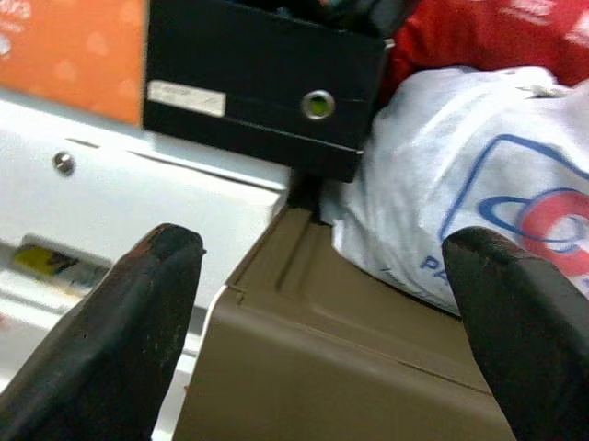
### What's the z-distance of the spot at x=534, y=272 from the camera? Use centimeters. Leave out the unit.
7.1

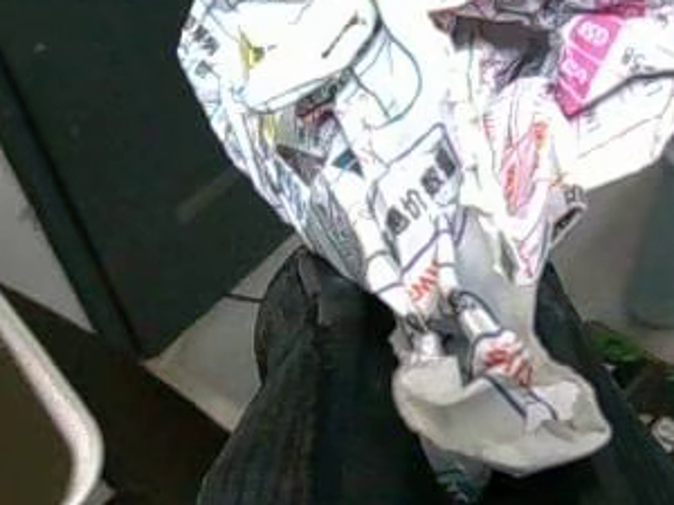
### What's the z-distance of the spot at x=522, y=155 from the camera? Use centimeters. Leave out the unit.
7.0

